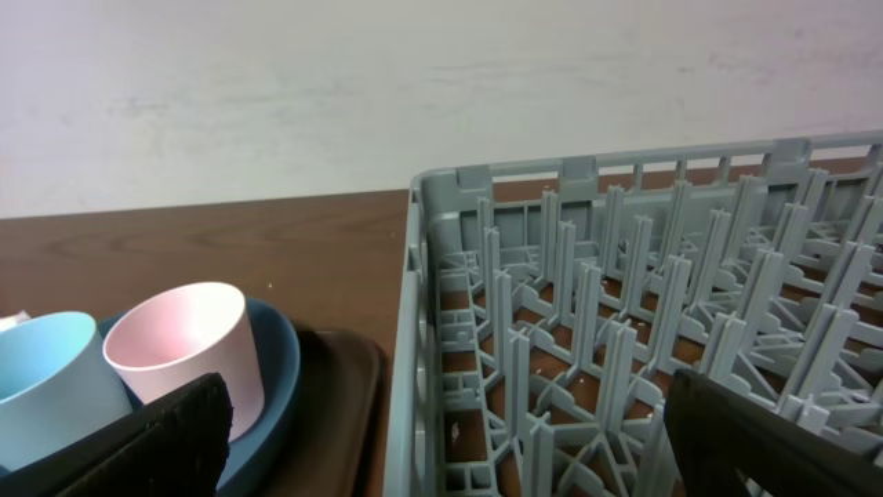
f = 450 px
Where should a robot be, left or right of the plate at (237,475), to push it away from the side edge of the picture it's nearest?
Left
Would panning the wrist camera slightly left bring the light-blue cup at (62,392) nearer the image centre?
Yes
